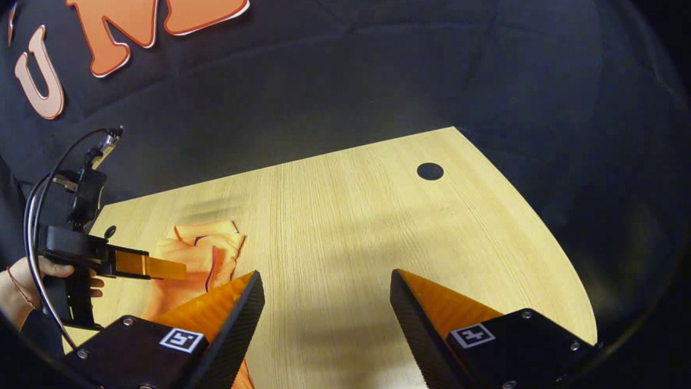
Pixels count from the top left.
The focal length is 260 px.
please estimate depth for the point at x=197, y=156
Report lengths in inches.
19.7 in
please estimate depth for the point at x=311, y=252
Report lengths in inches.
14.6 in
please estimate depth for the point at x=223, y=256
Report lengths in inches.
14.5 in
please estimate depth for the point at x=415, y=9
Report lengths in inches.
11.6 in
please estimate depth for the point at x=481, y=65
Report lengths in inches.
15.6 in
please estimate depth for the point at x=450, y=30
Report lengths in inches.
13.0 in
